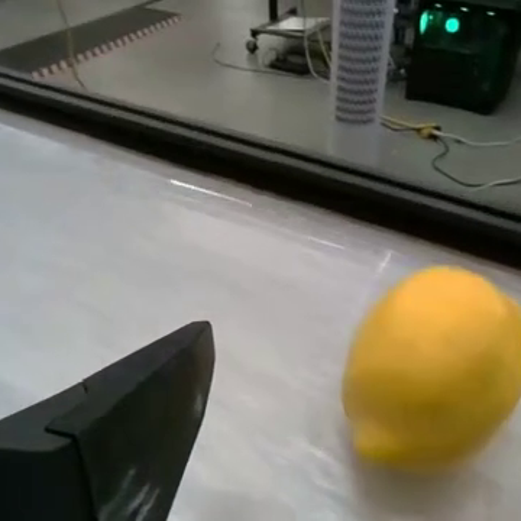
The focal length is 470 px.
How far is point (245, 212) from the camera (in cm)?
24.6
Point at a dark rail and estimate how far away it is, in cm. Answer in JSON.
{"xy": [291, 159], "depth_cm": 25.5}
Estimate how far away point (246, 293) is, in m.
0.20
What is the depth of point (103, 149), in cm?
28.9
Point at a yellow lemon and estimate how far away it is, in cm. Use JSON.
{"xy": [439, 361], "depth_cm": 12.6}
